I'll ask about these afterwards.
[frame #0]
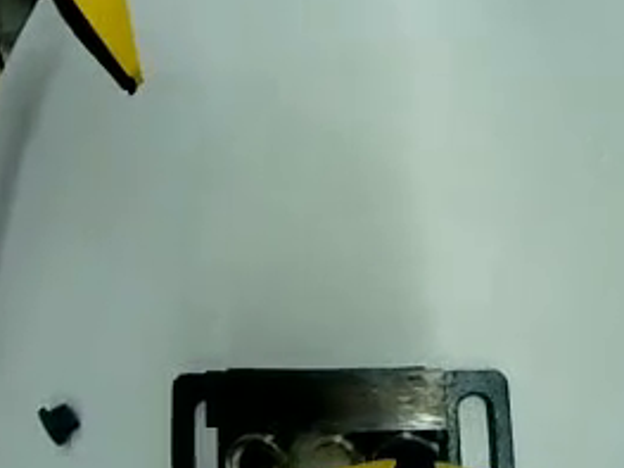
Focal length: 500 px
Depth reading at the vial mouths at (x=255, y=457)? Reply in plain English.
The depth of the vial mouths at (x=255, y=457) is 14.9 centimetres.

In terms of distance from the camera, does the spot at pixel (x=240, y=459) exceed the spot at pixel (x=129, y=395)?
no

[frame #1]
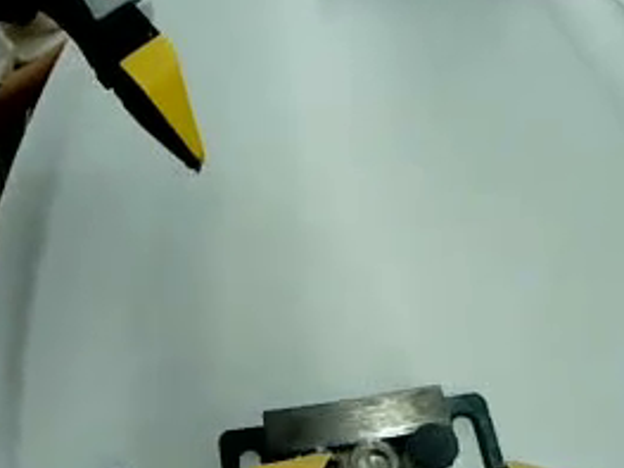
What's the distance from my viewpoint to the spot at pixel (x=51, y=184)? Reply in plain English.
From the viewpoint of this photo, the spot at pixel (x=51, y=184) is 35.1 centimetres away.

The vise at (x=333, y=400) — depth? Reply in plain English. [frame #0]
As far as I can tell, the vise at (x=333, y=400) is 15.6 centimetres from the camera.

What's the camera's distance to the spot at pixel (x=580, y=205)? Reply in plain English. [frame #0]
The camera's distance to the spot at pixel (x=580, y=205) comes out to 21.3 centimetres.

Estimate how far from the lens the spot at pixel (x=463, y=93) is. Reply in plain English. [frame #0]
From where the picture was taken, the spot at pixel (x=463, y=93) is about 24.5 centimetres away.

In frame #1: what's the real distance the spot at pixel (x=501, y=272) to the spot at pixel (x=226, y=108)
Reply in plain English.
The straight-line distance between the spot at pixel (x=501, y=272) and the spot at pixel (x=226, y=108) is 24.0 centimetres.

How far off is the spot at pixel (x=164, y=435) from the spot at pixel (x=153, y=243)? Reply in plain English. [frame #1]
The spot at pixel (x=153, y=243) and the spot at pixel (x=164, y=435) sit about 12.3 centimetres from each other.

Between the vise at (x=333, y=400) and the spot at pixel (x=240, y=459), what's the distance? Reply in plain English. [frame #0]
A string stretched from the vise at (x=333, y=400) to the spot at pixel (x=240, y=459) would measure 3.6 centimetres.

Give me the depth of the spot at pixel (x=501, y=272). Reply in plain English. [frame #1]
Relative to the camera, the spot at pixel (x=501, y=272) sits at a depth of 29.0 centimetres.

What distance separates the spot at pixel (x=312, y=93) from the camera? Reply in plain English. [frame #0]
The depth at the spot at pixel (x=312, y=93) is 25.6 centimetres.

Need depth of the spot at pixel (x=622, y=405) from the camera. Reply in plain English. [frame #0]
The depth at the spot at pixel (x=622, y=405) is 17.6 centimetres.

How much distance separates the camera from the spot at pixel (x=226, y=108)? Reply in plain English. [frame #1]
The camera's distance to the spot at pixel (x=226, y=108) comes out to 38.5 centimetres.

